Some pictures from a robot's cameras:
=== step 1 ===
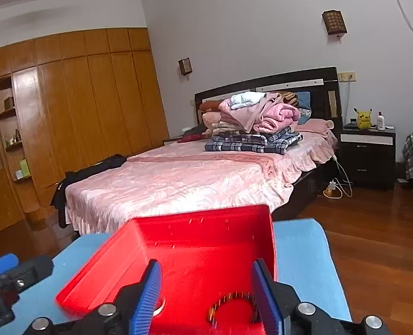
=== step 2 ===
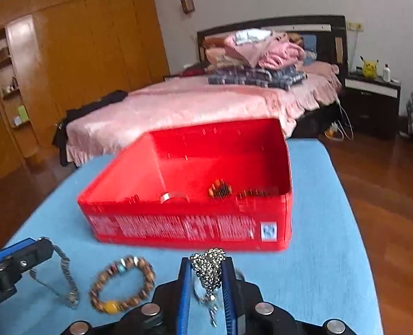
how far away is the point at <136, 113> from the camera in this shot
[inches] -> 46.6
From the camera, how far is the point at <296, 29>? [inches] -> 77.5
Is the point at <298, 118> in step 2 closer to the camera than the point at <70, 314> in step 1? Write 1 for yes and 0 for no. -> 0
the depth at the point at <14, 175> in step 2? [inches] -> 102.1
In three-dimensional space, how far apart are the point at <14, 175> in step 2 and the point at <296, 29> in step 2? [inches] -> 157.1
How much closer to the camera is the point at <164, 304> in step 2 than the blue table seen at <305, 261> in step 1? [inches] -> 8.9
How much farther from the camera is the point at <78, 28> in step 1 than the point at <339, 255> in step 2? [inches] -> 100.5
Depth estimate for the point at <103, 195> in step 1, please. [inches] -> 41.2
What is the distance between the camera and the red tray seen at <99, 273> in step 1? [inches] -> 11.5
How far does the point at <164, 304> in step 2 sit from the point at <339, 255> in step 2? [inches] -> 7.9
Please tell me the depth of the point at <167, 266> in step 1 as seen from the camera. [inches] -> 13.9
